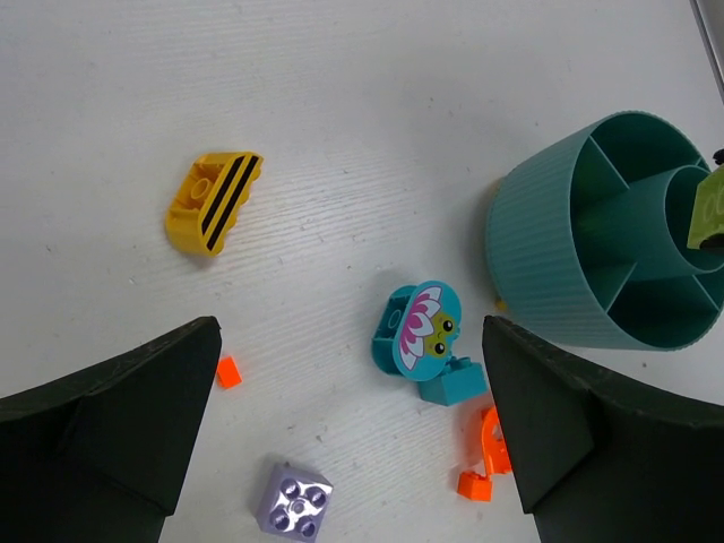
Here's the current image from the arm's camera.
Measured end to end, the yellow lego located at <212, 192> is approximately 5.9 cm.
